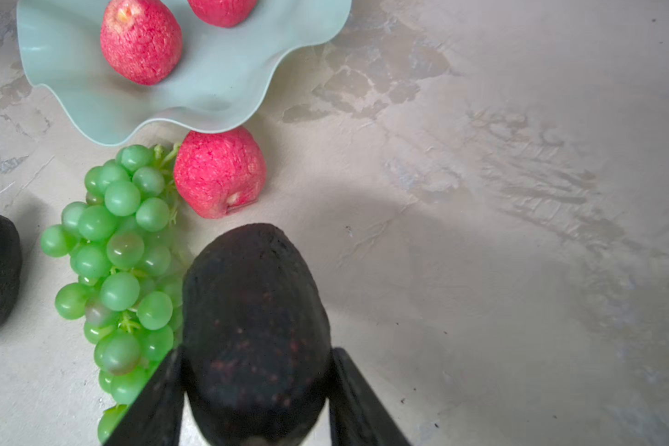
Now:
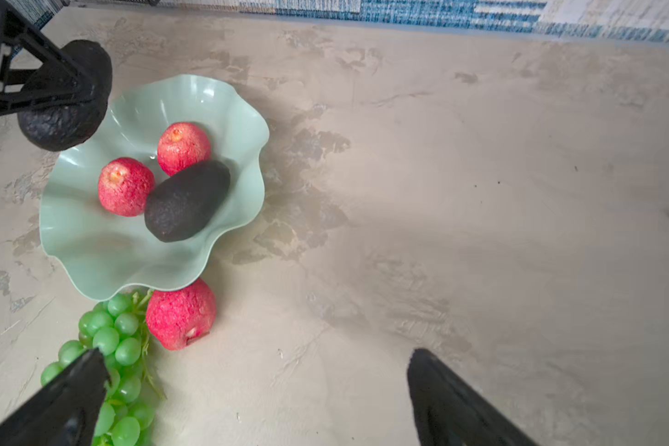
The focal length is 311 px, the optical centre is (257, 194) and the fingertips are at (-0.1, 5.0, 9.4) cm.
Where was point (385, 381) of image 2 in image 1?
[495, 270]
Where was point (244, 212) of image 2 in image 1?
[318, 29]
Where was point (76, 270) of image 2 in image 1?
[77, 107]
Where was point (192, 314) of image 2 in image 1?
[239, 171]
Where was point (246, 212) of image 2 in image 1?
[322, 28]
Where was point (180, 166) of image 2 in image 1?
out of view
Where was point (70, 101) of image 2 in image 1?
out of view
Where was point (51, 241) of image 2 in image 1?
[40, 71]
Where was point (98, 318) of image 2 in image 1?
[109, 172]
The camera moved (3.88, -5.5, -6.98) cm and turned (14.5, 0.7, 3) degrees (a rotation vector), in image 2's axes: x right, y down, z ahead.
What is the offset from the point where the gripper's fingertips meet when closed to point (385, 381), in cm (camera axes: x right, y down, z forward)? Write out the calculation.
In image 1: (495, 270)
Lens distortion: small
Corrected for the turn = (495, 270) rotated by (-14.5, -0.7, -3) degrees = (518, 345)
Shift in x = 518 - 385 = 133 px
Pixels from centre = 518 - 257 = 261 px
Depth = (focal length * move right - pixels from centre * move ahead) / shift = (311 * 3.88 - 261 * (-6.98)) / 133 = (1206.68 - (-1821.78)) / 133 = 3028.46 / 133 = 22.8 cm
Right of the camera ≈ 9.5 cm
Down from the camera ≈ 12.9 cm
From the fingertips = (right, down, depth) - fingertips = (9.5, 12.9, 22.8) - (-0.1, 5.0, 9.4) = (9.6, 7.9, 13.4) cm
Between the fingers? no
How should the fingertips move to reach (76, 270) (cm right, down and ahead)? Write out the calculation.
In image 1: (77, 107)
Lens distortion: small, but non-square pixels can throw off triangulation
Depth ≈ 25.8 cm
Right of the camera ≈ -15.0 cm
Down from the camera ≈ 6.0 cm
From the fingertips = (right, down, depth) - fingertips = (-15.0, 6.0, 25.8) - (-0.1, 5.0, 9.4) = (-14.9, 1.0, 16.4) cm
Between the fingers? no
